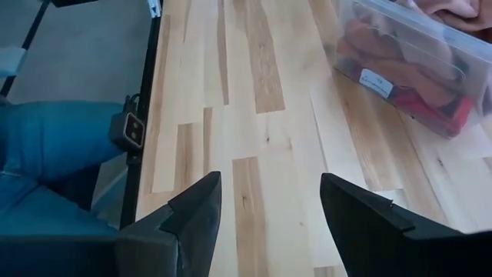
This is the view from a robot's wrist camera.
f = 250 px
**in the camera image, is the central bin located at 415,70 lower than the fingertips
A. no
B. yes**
A

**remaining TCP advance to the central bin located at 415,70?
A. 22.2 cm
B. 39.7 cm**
A

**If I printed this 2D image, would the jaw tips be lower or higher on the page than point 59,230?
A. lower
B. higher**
B

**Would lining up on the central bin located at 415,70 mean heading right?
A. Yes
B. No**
A

